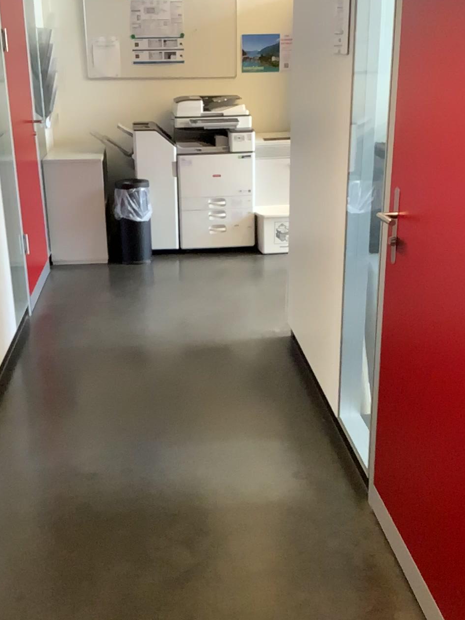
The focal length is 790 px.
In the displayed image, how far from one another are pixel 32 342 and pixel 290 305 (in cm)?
140

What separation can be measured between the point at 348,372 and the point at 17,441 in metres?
1.38

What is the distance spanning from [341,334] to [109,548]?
1209 mm

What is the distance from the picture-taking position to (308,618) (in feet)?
7.28

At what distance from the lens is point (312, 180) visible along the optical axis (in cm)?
334

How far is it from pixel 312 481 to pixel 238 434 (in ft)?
1.49

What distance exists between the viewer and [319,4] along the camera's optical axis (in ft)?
9.89

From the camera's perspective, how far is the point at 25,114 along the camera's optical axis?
460cm

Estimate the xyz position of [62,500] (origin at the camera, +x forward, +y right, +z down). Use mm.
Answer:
(2795, -610, 682)

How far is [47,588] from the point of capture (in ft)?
7.67

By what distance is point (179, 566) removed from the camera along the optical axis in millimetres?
2440

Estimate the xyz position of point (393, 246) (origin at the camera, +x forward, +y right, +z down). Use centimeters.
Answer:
(244, 50, -20)

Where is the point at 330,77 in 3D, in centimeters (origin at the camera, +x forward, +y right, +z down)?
(298, 37, -88)

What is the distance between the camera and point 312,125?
3252mm

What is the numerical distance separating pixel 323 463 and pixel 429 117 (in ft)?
4.91

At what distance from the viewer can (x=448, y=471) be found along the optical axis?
79.4 inches

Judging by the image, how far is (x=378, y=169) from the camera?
2684 millimetres
